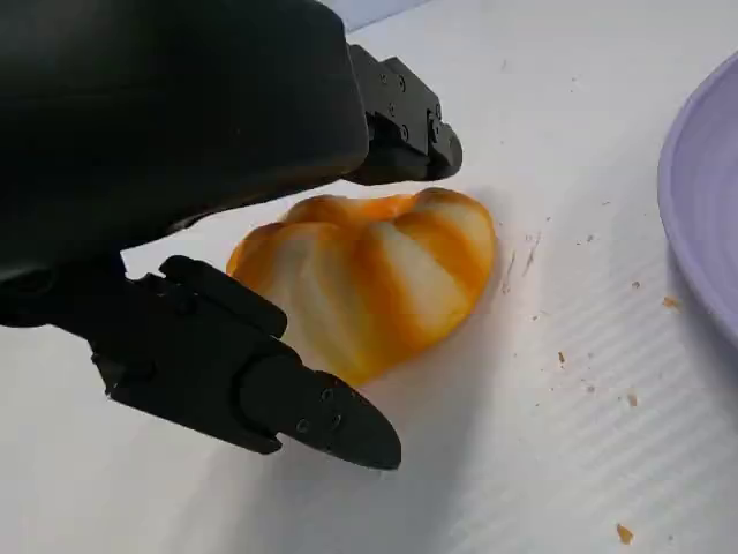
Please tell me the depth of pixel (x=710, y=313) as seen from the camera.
Pixel (x=710, y=313) sits about 4 inches away.
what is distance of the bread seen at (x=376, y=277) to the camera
6 inches, roughly.
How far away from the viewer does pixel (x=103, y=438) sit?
Around 8 inches.
